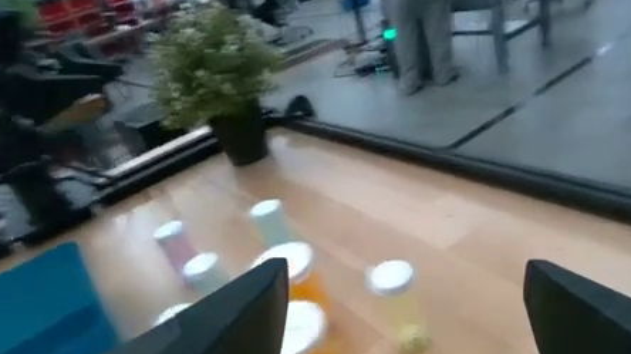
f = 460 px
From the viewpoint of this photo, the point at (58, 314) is 48 centimeters away.
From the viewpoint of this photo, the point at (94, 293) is 49 centimeters away.
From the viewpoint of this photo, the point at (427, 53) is 329 centimeters away.
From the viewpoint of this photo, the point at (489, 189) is 46 centimeters away.
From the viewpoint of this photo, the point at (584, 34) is 347 centimeters away.
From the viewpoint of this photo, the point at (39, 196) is 69 centimeters away.
